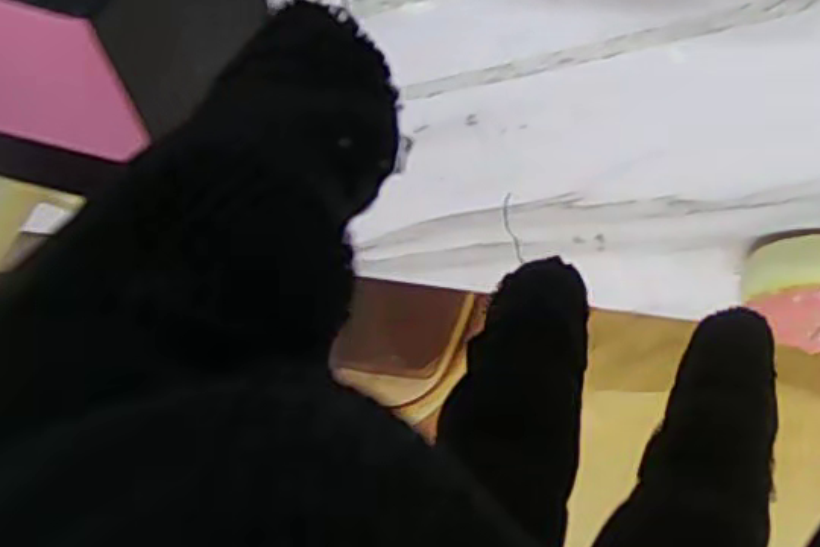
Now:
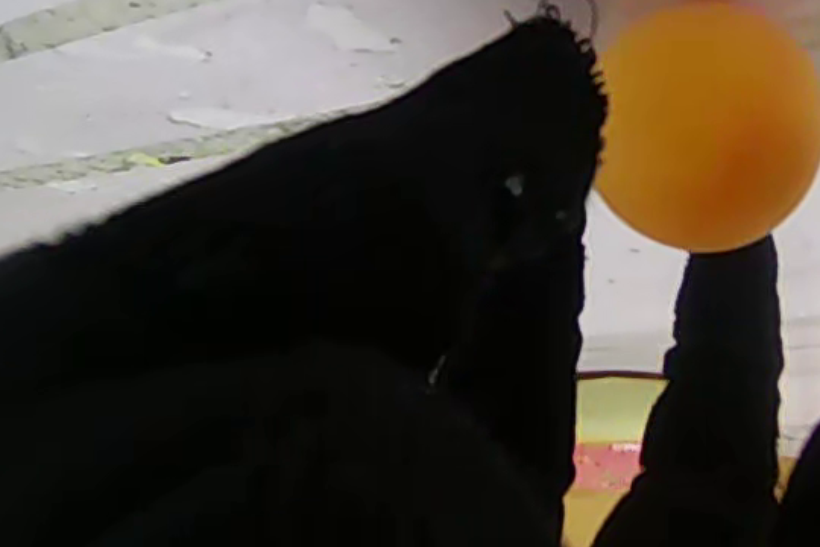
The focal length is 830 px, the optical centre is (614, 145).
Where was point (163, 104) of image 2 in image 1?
out of view
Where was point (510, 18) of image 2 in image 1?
out of view
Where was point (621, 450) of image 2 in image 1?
out of view
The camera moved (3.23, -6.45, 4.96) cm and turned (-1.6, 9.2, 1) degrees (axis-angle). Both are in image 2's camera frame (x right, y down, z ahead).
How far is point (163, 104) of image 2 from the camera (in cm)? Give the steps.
In image 1: out of view, so can't triangulate
Depth ≈ 18.1 cm
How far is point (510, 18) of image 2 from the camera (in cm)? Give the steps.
In image 1: out of view, so can't triangulate
Depth ≈ 14.7 cm
